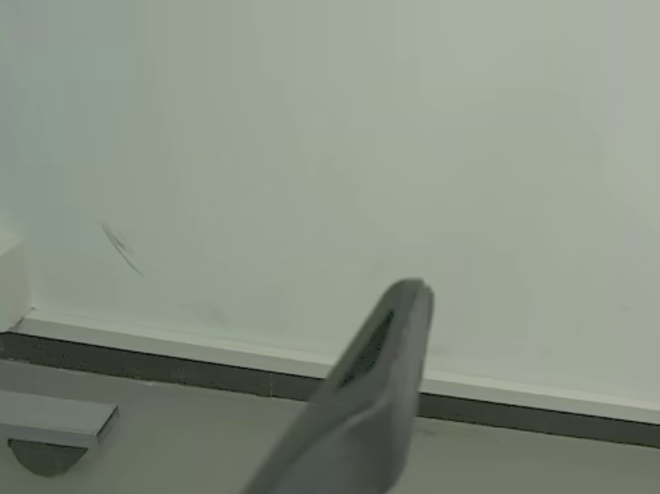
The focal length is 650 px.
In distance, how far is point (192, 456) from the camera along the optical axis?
2.476 feet

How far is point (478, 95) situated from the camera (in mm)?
600

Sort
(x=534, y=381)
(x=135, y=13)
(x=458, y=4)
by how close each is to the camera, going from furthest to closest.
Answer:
(x=534, y=381), (x=135, y=13), (x=458, y=4)

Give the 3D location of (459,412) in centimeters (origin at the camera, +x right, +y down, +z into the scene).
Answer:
(15.2, 20.1, 77.8)

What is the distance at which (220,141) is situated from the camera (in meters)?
0.69

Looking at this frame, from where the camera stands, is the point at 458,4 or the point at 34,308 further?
the point at 34,308

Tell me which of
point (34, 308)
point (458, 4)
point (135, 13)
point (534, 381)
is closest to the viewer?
point (458, 4)

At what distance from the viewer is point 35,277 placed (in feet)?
2.68

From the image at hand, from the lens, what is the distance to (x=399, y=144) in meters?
0.64

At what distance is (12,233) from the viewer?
0.80 m

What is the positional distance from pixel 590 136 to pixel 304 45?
0.908ft

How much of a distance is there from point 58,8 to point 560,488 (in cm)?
69.2

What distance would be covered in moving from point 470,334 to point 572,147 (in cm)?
24.9

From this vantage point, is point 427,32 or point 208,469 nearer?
point 427,32

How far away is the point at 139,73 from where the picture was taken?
67.6cm

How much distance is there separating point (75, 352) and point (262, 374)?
0.20 m

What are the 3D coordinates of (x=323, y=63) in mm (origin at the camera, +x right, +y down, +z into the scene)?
(-4, -169, 625)

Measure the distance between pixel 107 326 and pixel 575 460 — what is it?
557 millimetres

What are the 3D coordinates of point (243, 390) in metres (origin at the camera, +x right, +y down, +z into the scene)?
(-0.095, 0.169, 0.823)

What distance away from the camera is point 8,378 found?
0.82 metres

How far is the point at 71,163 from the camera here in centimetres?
73.9

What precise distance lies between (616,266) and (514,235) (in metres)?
0.12

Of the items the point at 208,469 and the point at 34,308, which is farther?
the point at 34,308
